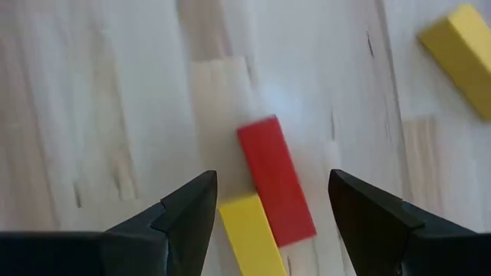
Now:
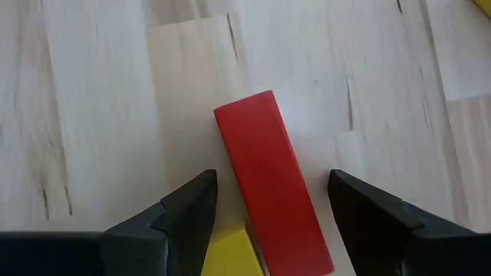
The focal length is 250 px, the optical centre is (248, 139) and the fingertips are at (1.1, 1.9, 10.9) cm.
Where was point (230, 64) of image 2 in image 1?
[247, 92]
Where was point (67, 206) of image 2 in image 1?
[133, 192]
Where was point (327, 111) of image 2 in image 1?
[316, 126]
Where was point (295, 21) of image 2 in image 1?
[295, 60]
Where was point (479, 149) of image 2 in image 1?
[423, 155]
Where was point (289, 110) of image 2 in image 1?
[289, 124]
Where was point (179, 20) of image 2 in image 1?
[210, 59]
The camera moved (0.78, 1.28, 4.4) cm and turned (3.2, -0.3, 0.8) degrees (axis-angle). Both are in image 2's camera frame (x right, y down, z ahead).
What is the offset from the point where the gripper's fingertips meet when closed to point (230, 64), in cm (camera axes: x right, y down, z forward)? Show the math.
Match in image 1: (247, 92)
Lens distortion: small
With the camera's turn undone = (247, 92) rotated by (-3.2, 0.3, -0.8) degrees = (248, 106)
Disparity in y = 106 - 64 = 42 px
Pixels from centre = 106 - 139 = -33 px
Depth = (focal length · move down - pixels from centre · move ahead) / disparity = (250 · 1.28 - (-33) · 4.4) / 42 = (320 - (-145.2)) / 42 = 465.2 / 42 = 11.1 cm
Right of the camera = (x - centre x) · depth / focal length = (230 - 248) · 11.1 / 250 = -0.8 cm
Down from the camera = (y - centre y) · depth / focal length = (64 - 139) · 11.1 / 250 = -3.3 cm
From the fingertips = (right, down, depth) - fingertips = (-0.8, -3.3, 11.1) - (1.1, 1.9, 10.9) = (-1.9, -5.2, 0.2) cm
Between the fingers? no
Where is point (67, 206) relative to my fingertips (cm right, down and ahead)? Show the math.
Match in image 1: (133, 192)
Lens distortion: small
With the camera's turn undone = (133, 192) rotated by (-3.2, 0.3, -0.8) degrees = (134, 208)
Disparity in x = 134 - 67 = 67 px
Pixels from centre = 134 - 248 = -114 px
Depth = (focal length · move right - pixels from centre · move ahead) / disparity = (250 · 0.78 - (-114) · 4.4) / 67 = (195 - (-501.6)) / 67 = 696.6 / 67 = 10.4 cm
Right of the camera ≈ -7.7 cm
Down from the camera ≈ 2.8 cm
From the fingertips = (right, down, depth) - fingertips = (-7.7, 2.8, 10.4) - (1.1, 1.9, 10.9) = (-8.8, 0.9, -0.5) cm
Between the fingers? no
